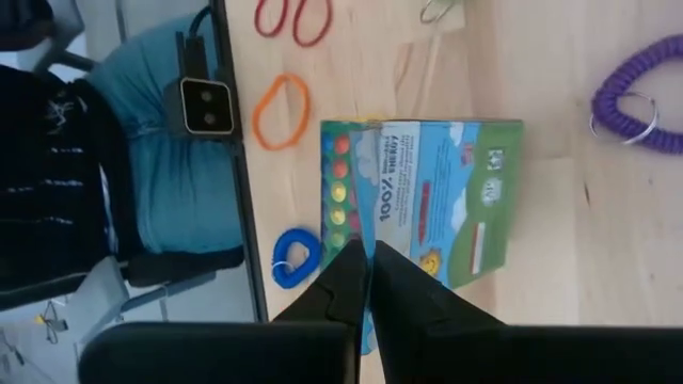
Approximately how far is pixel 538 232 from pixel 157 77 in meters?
0.698

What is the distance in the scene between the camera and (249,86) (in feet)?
0.962

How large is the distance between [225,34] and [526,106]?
0.827 ft

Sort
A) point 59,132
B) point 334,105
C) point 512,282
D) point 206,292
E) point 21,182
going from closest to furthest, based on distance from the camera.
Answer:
point 512,282 < point 334,105 < point 21,182 < point 59,132 < point 206,292

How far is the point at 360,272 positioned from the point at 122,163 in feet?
2.475

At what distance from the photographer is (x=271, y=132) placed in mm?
286

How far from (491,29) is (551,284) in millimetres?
141

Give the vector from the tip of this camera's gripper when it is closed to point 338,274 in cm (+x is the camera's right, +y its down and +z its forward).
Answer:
(-1.1, 0.0, -3.0)

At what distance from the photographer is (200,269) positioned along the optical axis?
0.778 metres

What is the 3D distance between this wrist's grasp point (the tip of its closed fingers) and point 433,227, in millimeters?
33

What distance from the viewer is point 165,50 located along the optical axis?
2.149ft

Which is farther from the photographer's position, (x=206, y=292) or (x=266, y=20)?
(x=206, y=292)

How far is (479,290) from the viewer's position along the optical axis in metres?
0.208

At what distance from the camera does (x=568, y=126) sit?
0.562 ft

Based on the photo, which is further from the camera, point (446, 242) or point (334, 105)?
point (334, 105)

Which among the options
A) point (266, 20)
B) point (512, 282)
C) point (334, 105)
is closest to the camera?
point (512, 282)

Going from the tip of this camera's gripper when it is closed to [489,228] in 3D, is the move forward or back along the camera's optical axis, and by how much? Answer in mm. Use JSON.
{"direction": "forward", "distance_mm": 52}

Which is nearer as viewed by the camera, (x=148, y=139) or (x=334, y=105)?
(x=334, y=105)

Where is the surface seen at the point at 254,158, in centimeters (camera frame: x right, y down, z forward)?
(-7.3, -3.2, 30.2)

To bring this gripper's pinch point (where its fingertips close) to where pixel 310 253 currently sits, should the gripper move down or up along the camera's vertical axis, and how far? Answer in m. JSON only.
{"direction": "down", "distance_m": 0.028}

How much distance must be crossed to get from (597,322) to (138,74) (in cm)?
77.3

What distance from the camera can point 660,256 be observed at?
158mm

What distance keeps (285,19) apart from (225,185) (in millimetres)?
459

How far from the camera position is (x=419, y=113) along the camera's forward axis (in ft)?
0.700

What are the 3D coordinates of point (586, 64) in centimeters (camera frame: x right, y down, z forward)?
(11.9, -6.2, 16.4)

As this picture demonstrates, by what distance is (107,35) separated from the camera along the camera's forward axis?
6.517 ft

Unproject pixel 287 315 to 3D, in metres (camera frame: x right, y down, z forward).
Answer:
(-0.009, 0.022, 0.062)
